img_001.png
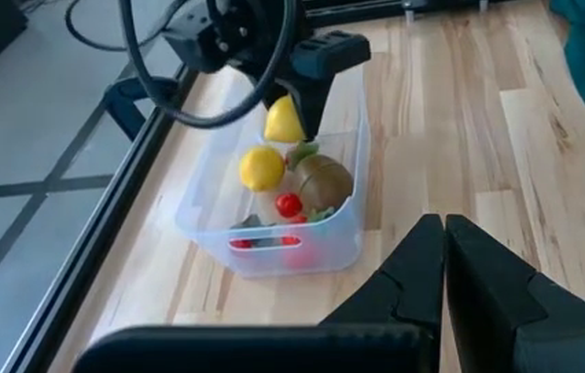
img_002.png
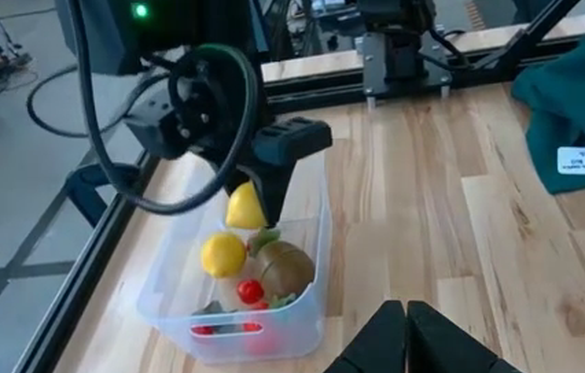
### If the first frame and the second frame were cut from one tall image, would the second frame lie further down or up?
Up

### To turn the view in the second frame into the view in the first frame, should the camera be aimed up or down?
Down

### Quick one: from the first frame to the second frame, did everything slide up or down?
Down

